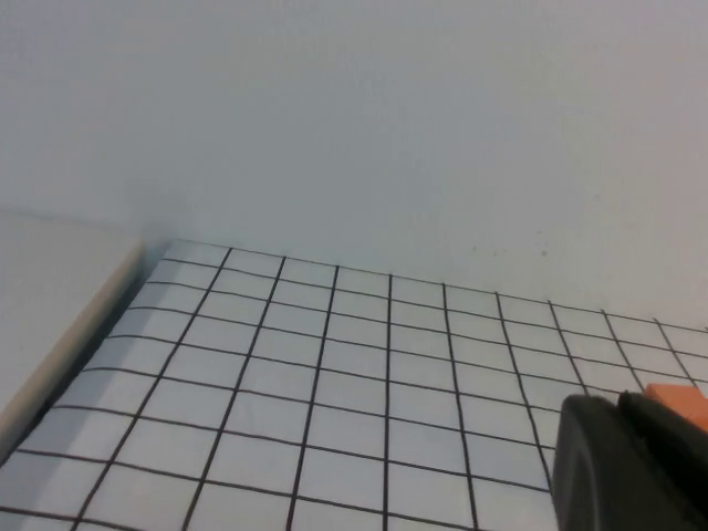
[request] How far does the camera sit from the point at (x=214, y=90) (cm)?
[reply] Estimated at 53.0 centimeters.
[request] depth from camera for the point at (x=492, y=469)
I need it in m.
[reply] Close to 0.395 meters.
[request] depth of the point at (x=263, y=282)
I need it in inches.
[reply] Maybe 21.7 inches.
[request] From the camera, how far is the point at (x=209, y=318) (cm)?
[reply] Roughly 49.0 centimeters from the viewpoint.
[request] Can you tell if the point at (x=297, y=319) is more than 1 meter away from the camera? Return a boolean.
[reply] False
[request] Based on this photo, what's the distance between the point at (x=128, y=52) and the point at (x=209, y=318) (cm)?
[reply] Looks like 21.4 centimeters.
